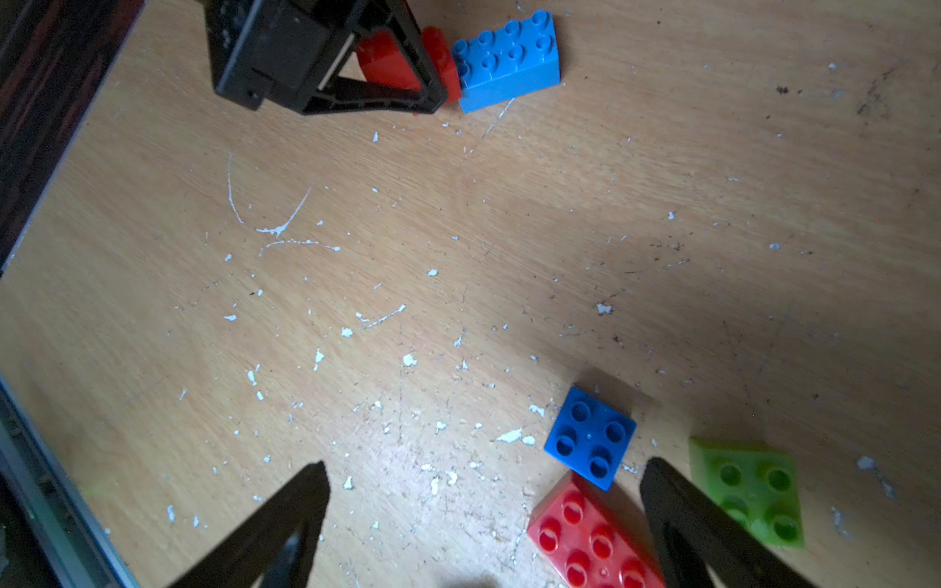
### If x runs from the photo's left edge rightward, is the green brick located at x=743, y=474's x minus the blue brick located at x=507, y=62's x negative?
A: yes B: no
B

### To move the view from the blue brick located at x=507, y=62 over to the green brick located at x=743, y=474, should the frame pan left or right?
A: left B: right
B

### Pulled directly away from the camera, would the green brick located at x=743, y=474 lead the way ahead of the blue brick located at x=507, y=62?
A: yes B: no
B

